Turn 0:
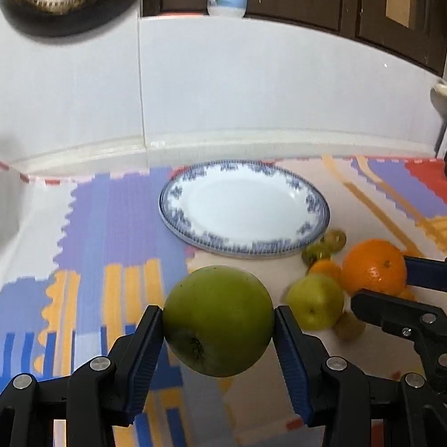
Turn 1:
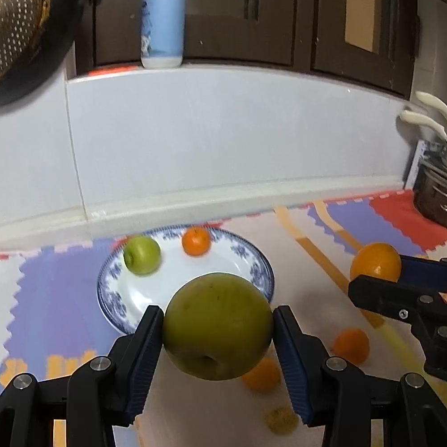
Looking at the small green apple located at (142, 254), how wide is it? approx. 4.9 centimetres
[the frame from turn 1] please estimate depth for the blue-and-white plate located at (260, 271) approx. 34.9 centimetres
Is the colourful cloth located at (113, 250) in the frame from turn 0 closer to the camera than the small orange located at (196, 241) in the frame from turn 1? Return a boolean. true
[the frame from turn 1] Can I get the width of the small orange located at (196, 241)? approx. 4.2 centimetres
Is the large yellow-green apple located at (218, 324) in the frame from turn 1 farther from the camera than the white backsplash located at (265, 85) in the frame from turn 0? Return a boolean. false
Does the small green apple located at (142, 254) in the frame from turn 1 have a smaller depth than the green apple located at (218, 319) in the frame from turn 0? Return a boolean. false
